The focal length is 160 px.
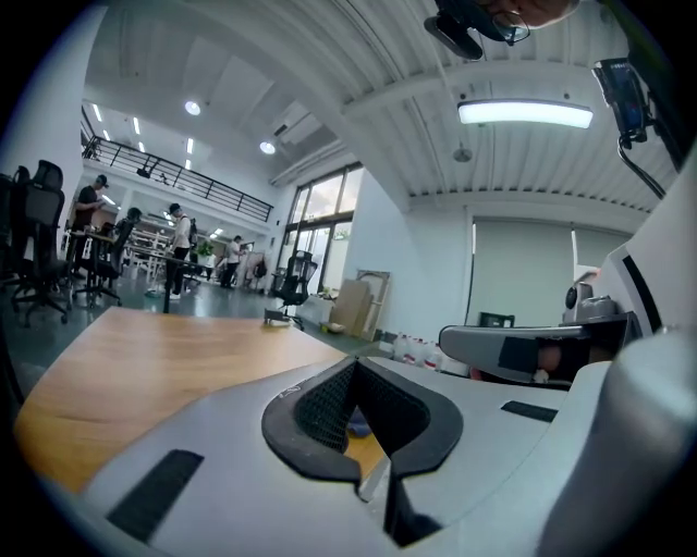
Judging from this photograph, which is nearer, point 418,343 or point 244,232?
point 418,343

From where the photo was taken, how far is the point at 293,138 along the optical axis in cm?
418.8

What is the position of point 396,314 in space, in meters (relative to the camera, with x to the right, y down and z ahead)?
(0.727, 0.644, 2.629)

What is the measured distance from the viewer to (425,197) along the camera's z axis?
267.0 cm

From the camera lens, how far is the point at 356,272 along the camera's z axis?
3280 millimetres

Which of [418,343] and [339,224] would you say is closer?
[418,343]

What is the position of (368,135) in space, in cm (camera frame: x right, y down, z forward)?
(18.3, -165.2, 157.9)

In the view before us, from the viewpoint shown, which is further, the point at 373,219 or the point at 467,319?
the point at 373,219

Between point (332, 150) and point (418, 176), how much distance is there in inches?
137.60

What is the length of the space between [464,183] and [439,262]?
4.363 feet

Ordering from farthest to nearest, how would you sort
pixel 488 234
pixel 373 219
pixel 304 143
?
pixel 304 143, pixel 373 219, pixel 488 234

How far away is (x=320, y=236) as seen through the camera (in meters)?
4.73

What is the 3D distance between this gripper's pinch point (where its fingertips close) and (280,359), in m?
0.58

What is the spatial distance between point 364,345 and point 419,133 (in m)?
2.86

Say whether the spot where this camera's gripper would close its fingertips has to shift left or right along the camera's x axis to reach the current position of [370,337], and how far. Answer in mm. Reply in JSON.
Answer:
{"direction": "right", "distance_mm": 278}

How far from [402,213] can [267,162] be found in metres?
6.12

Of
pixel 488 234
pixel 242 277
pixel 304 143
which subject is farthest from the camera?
pixel 242 277

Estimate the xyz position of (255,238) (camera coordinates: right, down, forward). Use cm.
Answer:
(-405.9, -155.9, 619.0)

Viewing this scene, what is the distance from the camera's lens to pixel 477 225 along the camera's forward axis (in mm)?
2317

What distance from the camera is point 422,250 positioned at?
263.6 centimetres

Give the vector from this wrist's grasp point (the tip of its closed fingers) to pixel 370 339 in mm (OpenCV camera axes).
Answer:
(277, 967, 2402)

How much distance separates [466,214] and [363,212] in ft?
6.76

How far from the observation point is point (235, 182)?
4.88 metres

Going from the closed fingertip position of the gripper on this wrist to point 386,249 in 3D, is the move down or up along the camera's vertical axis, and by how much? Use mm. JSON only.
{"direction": "up", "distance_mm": 548}

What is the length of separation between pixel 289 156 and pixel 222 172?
2.50 metres

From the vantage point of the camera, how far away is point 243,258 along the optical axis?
512.3cm

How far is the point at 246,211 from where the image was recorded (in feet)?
18.01
